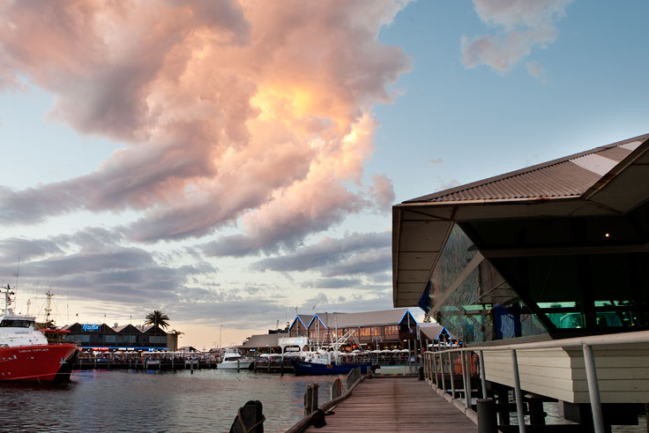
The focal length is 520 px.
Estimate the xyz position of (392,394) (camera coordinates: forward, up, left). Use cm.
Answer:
(1950, -674, -257)

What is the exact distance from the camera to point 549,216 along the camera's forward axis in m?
13.6

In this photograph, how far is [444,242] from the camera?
65.1 ft

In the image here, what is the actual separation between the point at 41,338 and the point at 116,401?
2395 cm

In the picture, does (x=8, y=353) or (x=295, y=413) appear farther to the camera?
(x=8, y=353)

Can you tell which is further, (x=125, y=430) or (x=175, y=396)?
(x=175, y=396)

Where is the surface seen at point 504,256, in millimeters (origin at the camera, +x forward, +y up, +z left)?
(14457, -1101, -4940)

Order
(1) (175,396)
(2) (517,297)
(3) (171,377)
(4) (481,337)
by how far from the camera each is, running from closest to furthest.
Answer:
(2) (517,297), (4) (481,337), (1) (175,396), (3) (171,377)

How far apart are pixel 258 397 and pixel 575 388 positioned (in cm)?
3559

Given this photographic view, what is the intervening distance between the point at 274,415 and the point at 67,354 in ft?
109

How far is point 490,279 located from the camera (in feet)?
51.8

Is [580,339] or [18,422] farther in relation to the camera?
[18,422]

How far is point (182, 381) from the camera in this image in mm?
61344

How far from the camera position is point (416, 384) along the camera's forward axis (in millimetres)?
25859

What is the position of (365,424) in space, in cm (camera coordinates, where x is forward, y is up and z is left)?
(1111, -451, -88)

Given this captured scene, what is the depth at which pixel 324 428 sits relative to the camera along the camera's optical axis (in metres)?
10.5

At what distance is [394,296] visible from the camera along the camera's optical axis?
120ft

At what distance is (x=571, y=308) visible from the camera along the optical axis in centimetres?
1376

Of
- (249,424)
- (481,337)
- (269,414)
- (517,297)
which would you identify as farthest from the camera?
(269,414)

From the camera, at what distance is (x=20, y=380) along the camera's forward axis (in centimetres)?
4939

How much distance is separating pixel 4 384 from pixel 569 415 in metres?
55.0

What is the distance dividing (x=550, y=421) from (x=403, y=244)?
36.5ft

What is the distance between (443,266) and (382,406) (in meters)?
9.41
